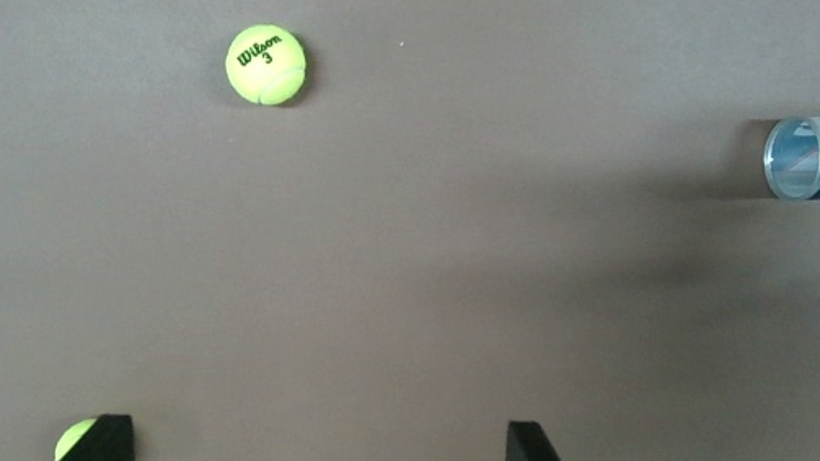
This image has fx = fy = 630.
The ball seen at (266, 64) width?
approximately 6.6 cm
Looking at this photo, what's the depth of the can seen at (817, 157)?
approximately 52.0 cm
